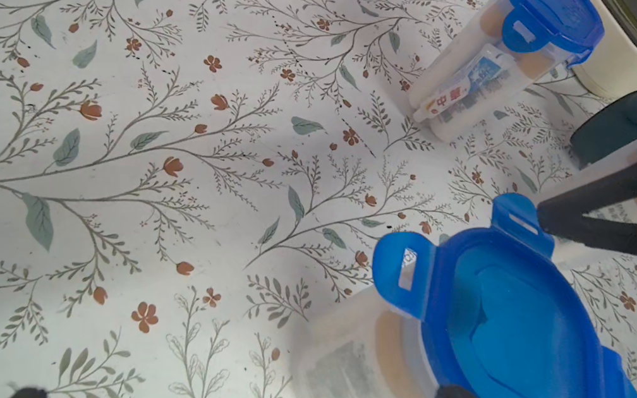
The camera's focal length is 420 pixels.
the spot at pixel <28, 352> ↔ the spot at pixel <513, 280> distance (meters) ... 0.254
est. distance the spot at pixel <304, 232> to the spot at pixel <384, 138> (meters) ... 0.134
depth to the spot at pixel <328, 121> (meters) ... 0.391
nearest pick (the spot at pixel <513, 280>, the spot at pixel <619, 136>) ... spot at pixel <513, 280>
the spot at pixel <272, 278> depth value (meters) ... 0.310
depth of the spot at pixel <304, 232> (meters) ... 0.336
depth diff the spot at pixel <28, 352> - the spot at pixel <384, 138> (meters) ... -0.189
